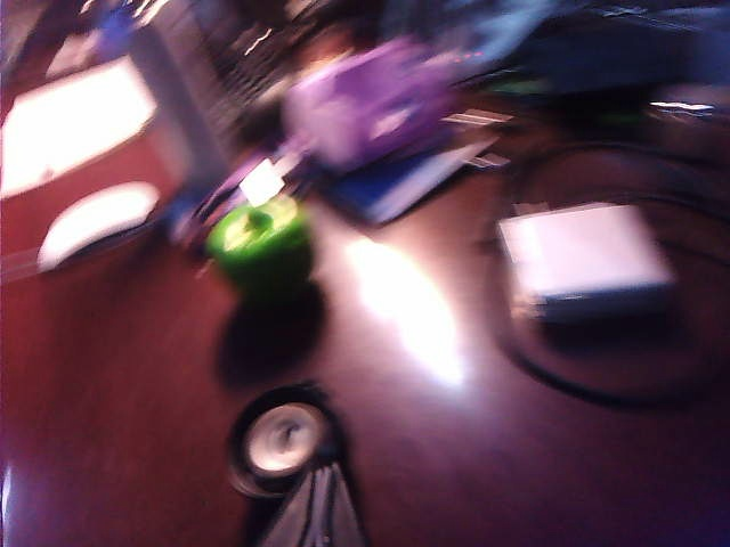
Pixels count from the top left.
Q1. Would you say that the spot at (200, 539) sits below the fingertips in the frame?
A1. yes

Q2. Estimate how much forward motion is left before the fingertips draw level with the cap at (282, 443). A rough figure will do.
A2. 0.12 m

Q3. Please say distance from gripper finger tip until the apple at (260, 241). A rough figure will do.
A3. 0.28 m

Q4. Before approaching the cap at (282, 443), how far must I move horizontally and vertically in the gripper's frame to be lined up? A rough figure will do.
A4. 0.04 m to the left and 0.14 m down

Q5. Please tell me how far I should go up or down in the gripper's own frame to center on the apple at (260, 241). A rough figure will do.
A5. 0.09 m down

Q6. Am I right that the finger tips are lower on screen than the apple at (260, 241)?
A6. yes

